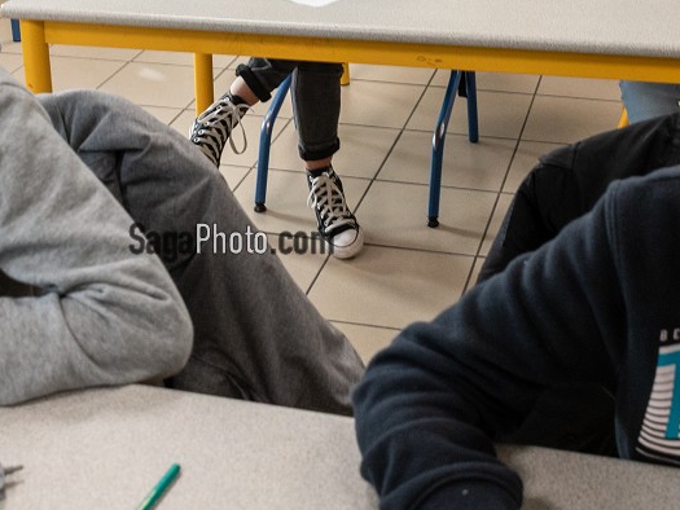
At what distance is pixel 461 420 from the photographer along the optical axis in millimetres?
978

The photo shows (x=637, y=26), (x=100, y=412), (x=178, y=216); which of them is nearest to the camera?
(x=100, y=412)

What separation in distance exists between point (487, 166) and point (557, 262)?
225 centimetres

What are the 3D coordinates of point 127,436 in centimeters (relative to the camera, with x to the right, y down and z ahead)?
(-16, 14, 100)

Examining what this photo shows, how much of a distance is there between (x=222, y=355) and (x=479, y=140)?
2181 mm

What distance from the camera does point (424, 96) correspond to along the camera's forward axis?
3738 mm

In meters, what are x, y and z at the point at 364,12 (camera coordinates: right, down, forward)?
(0.04, -0.38, 2.06)

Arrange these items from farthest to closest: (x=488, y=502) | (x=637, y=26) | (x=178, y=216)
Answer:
(x=637, y=26) → (x=178, y=216) → (x=488, y=502)

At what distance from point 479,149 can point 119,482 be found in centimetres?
248

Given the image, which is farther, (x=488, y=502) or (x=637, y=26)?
(x=637, y=26)

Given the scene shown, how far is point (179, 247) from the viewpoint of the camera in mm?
1227

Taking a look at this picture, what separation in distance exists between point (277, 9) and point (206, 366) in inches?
36.9

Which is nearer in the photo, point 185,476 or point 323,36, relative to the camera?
point 185,476

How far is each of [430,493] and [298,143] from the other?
212cm

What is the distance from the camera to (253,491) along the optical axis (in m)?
0.95

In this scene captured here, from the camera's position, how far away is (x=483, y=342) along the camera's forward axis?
999mm

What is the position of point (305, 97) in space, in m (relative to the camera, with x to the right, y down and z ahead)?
(-0.08, -0.34, 2.85)

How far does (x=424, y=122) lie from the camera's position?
3533mm

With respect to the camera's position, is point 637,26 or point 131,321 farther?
point 637,26

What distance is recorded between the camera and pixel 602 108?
3.64 metres

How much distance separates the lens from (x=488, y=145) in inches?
132

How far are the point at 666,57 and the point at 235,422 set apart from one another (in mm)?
1122

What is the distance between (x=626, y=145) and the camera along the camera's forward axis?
3.99ft
